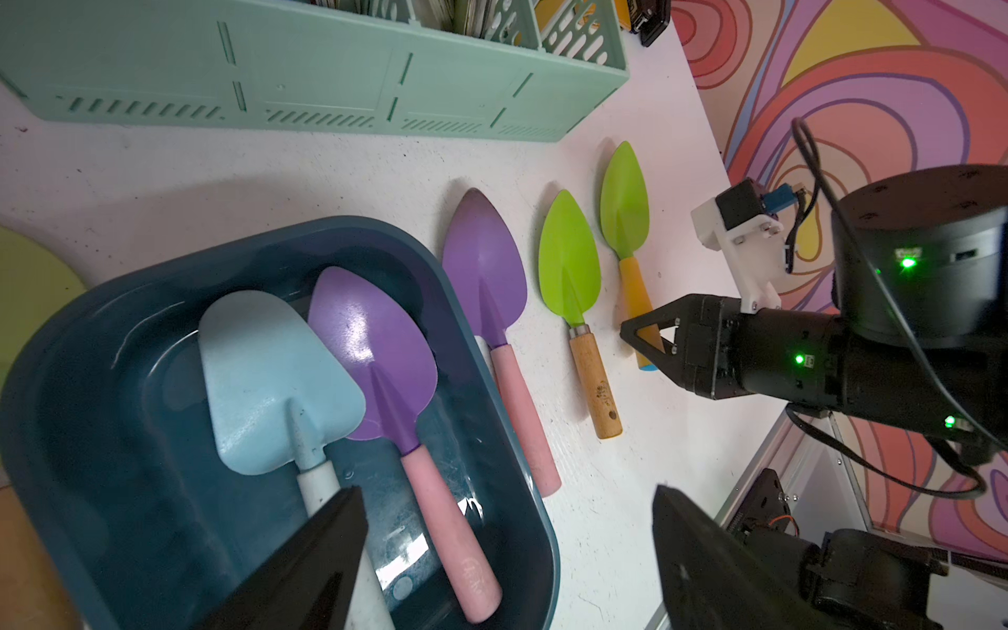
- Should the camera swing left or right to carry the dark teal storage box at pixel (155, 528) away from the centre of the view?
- Right.
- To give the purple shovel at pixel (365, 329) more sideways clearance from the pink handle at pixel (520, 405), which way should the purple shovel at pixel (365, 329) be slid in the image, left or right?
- Left.
